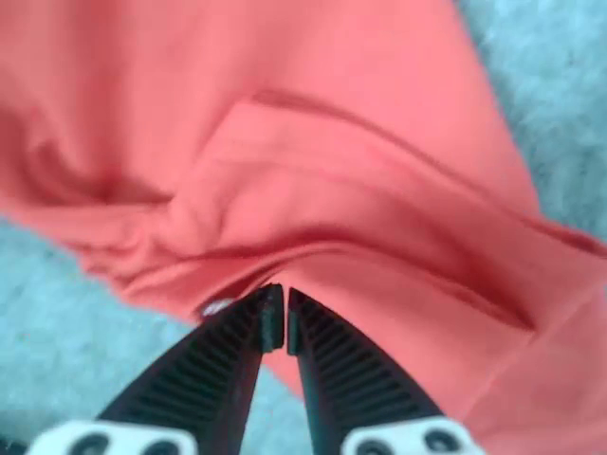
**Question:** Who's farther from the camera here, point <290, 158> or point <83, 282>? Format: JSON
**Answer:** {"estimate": "point <83, 282>"}

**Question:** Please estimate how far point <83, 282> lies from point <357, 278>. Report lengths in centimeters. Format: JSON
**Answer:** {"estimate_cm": 10.5}

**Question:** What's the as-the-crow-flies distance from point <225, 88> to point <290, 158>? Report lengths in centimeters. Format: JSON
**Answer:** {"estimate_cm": 2.7}

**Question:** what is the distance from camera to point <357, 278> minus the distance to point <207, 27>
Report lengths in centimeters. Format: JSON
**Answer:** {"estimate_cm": 2.8}

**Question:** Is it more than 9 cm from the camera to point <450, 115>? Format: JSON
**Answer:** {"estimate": true}

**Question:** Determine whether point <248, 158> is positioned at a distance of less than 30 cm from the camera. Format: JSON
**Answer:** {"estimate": true}

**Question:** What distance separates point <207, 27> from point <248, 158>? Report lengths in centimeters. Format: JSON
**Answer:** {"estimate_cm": 3.7}

